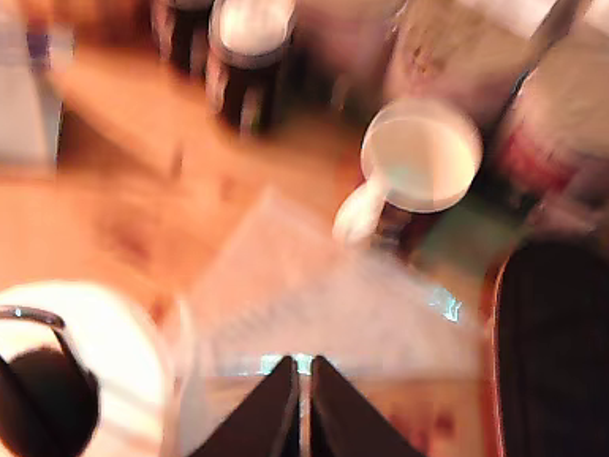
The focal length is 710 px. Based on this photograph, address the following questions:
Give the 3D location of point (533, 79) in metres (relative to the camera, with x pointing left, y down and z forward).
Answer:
(-0.161, -0.105, 0.508)

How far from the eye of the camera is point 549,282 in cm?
51.7

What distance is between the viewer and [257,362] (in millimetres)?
508

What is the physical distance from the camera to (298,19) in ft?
1.783

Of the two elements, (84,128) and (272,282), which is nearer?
(272,282)

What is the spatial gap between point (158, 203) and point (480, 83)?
0.258 metres

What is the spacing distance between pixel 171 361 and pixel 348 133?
0.247m

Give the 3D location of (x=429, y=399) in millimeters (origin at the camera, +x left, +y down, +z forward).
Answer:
(-89, 122, 512)

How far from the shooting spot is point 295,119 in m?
0.617

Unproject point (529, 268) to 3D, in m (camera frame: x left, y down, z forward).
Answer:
(-0.163, 0.029, 0.524)

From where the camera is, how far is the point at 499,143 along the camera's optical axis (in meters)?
0.549

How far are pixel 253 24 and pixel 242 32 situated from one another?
0.033 ft

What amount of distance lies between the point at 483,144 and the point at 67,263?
33.4cm

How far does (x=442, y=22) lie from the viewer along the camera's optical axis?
0.523 metres

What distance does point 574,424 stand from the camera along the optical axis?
0.469m

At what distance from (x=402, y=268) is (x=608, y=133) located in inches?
6.86

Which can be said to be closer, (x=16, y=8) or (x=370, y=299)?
(x=370, y=299)

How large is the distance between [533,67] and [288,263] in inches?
8.99

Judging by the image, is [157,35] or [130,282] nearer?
[130,282]

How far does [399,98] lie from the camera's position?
0.557 metres

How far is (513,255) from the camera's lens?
1.752 feet
